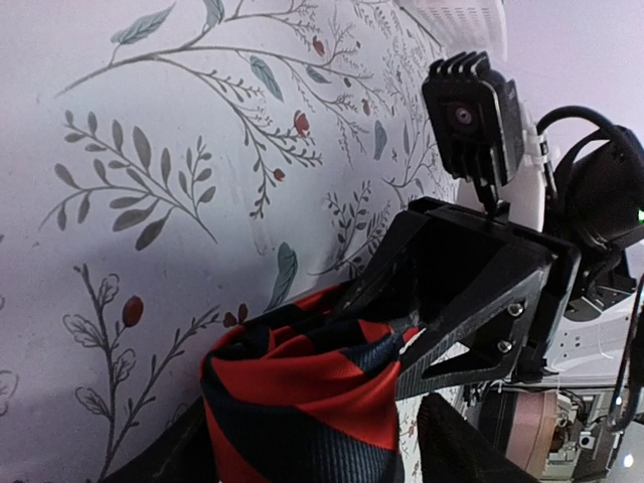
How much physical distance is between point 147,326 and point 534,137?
0.158 metres

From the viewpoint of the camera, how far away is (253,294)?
0.115 meters

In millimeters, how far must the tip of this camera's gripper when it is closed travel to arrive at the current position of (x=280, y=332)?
28

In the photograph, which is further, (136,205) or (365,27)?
(365,27)

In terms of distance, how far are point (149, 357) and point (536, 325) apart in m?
0.164

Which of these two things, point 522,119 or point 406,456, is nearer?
point 522,119

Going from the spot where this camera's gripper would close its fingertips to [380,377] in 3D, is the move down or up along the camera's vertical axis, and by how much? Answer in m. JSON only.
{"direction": "up", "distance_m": 0.018}

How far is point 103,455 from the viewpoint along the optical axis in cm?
6.3

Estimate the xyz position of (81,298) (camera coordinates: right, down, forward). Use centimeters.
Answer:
(-5.5, 1.4, 6.6)

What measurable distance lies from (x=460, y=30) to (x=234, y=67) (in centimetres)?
36.9

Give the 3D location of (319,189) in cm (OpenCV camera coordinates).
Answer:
(0.0, -2.1, 15.3)

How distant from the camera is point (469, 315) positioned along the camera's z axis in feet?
0.378

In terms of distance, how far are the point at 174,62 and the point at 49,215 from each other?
59 millimetres

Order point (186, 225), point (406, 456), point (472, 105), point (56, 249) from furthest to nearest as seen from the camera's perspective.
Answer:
point (406, 456) → point (472, 105) → point (186, 225) → point (56, 249)

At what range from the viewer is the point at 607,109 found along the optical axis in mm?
460

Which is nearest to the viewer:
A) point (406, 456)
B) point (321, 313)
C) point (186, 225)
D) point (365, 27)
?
point (186, 225)

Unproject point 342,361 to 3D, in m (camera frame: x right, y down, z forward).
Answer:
(0.005, 0.028, 0.073)

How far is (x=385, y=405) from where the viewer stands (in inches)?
3.00

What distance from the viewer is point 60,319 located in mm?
61

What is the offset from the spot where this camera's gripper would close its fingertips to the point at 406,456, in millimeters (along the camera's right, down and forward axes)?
(73, 134, 150)

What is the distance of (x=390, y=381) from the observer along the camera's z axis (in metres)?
0.078

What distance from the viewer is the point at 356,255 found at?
0.593 feet

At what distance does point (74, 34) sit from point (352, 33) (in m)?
0.180

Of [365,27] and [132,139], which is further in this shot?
[365,27]

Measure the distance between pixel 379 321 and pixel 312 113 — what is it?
106mm

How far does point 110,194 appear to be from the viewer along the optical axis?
0.242 ft

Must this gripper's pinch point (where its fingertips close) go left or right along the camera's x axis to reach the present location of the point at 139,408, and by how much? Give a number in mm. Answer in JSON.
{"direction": "left", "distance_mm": 48}
